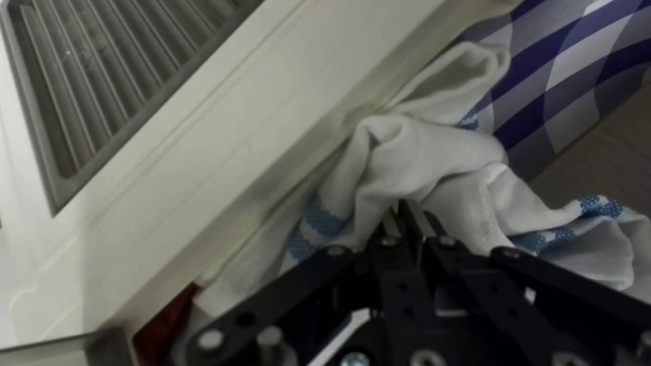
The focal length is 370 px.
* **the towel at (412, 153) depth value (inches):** 5.1
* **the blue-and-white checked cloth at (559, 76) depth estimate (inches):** 8.8
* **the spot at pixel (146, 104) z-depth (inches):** 6.3
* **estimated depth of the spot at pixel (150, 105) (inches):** 6.3
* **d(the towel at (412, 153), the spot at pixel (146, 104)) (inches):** 4.5
